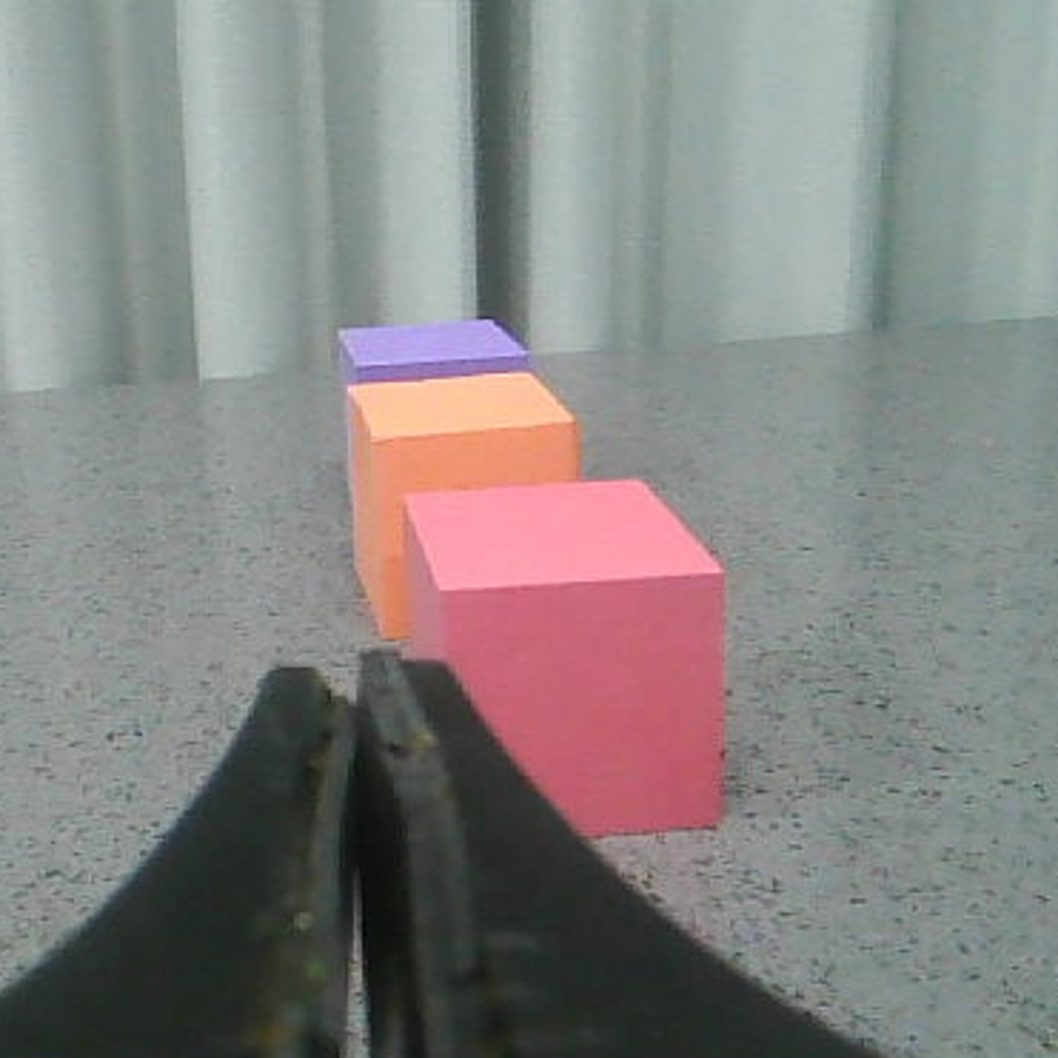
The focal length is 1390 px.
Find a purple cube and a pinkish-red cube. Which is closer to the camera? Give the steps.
Purple cube: at (434, 346), depth ≈ 49.6 cm
Pinkish-red cube: at (566, 600), depth ≈ 28.7 cm
Compare the depths: 28.7 < 49.6
Closer to the camera: pinkish-red cube
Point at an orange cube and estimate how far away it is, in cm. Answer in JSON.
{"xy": [483, 429], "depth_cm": 38.8}
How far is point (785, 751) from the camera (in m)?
0.33
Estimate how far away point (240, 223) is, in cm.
69.7
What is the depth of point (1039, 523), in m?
0.47
